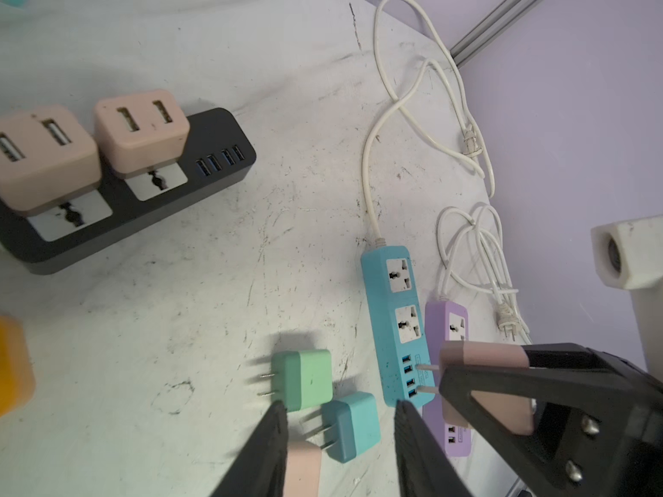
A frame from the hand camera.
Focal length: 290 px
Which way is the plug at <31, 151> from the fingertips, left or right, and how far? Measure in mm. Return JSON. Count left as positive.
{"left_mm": 138}
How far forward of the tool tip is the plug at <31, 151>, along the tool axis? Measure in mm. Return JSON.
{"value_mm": 73}
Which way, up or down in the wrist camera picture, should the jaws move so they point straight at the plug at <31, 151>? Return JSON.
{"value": "up"}
